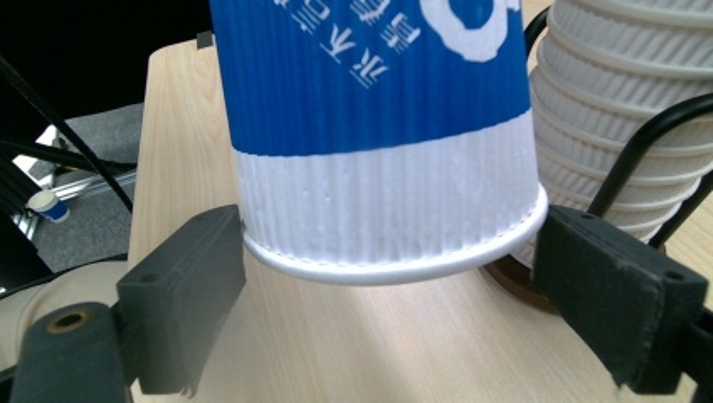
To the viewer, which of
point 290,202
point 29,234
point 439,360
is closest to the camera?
point 290,202

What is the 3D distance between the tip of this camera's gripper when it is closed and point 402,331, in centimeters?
11.2

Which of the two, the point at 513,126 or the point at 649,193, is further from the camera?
the point at 649,193

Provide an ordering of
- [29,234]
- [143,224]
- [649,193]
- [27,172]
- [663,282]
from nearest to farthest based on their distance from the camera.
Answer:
[663,282], [649,193], [143,224], [29,234], [27,172]

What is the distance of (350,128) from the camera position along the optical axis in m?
0.060

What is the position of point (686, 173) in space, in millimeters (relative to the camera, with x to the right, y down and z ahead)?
(127, -10, 139)

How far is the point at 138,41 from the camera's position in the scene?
119.4 centimetres

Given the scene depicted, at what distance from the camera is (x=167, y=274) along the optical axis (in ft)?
0.213

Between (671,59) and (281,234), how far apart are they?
0.125 m

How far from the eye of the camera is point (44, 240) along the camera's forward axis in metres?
1.178

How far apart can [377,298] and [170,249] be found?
0.158 metres

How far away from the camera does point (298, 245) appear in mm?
85

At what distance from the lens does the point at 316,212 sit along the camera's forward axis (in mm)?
79

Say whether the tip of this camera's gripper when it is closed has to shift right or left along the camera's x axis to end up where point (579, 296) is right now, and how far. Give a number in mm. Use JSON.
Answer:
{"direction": "right", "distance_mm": 40}

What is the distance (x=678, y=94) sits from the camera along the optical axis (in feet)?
0.378

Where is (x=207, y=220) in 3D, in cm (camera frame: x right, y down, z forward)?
(-3.5, 0.5, 8.6)

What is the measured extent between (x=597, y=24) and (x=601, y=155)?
48 mm

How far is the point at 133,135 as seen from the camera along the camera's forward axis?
151.3cm

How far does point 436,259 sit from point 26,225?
1577 millimetres

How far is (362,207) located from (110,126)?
186.9 cm

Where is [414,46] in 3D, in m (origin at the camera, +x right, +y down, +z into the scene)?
(0.010, -0.026, 0.062)

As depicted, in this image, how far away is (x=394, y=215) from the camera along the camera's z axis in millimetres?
70

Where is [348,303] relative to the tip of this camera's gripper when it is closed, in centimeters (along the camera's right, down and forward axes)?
(-1.3, 5.4, 10.4)

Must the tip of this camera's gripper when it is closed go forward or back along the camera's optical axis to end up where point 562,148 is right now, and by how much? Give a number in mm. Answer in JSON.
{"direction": "forward", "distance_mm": 38}

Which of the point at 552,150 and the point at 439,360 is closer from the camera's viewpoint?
the point at 552,150

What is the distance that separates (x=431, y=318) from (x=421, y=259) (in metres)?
0.141
